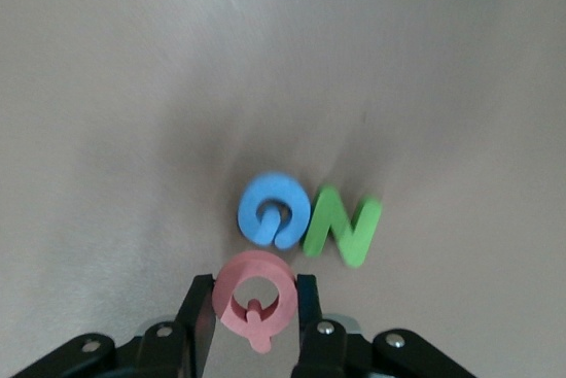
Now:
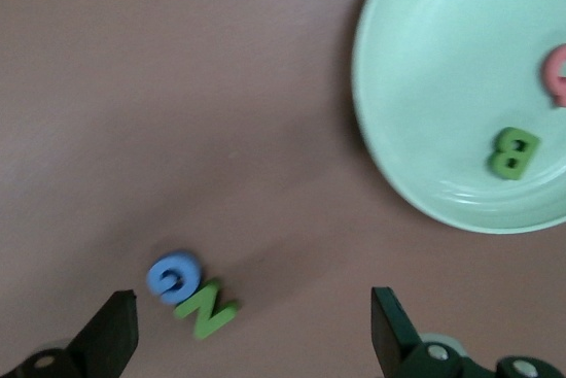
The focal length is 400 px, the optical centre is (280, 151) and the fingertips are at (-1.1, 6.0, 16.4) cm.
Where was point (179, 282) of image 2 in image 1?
[284, 210]
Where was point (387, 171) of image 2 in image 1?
out of view
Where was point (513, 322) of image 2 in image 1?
out of view
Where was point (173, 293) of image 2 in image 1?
[286, 229]
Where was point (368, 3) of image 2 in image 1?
out of view
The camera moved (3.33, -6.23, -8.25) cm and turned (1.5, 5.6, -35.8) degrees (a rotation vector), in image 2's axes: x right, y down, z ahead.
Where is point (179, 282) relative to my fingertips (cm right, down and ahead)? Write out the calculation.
Same point in image 1: (284, 210)
Lens distortion: small
Corrected for the turn = (284, 210) rotated by (-1.5, -5.6, 35.8) degrees = (208, 200)
Shift in y = 200 − 282 = -82 px
Pixels from centre = 200 − 151 = 49 px
Depth = (focal length × move down − pixels from centre × move ahead) ÷ shift = (400 × (-6.23) − 49 × (-8.25)) ÷ (-82) = (-2492 − (-404.25)) ÷ (-82) = -2087.75 ÷ (-82) = 25.5 cm
Right of the camera = (x − centre x) × depth ÷ focal length = (179 − 280) × 25.5 ÷ 400 = -6.4 cm
Down from the camera = (y − centre y) × depth ÷ focal length = (282 − 151) × 25.5 ÷ 400 = 8.4 cm
From the fingertips = (right, down, depth) − fingertips = (-6.4, 8.4, 25.5) − (-1.1, 6.0, 16.4) = (-5.3, 2.4, 9.1) cm
Between the fingers? no
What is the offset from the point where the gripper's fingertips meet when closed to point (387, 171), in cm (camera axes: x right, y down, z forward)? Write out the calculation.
Same point in image 1: out of view, so can't triangulate
Depth ≈ 22.2 cm
Right of the camera = (x − centre x) × depth ÷ focal length = (387 − 280) × 22.2 ÷ 400 = 5.9 cm
Down from the camera = (y − centre y) × depth ÷ focal length = (171 − 151) × 22.2 ÷ 400 = 1.1 cm
From the fingertips = (right, down, depth) − fingertips = (5.9, 1.1, 22.2) − (-1.1, 6.0, 16.4) = (7.0, -4.9, 5.8) cm
Between the fingers? no
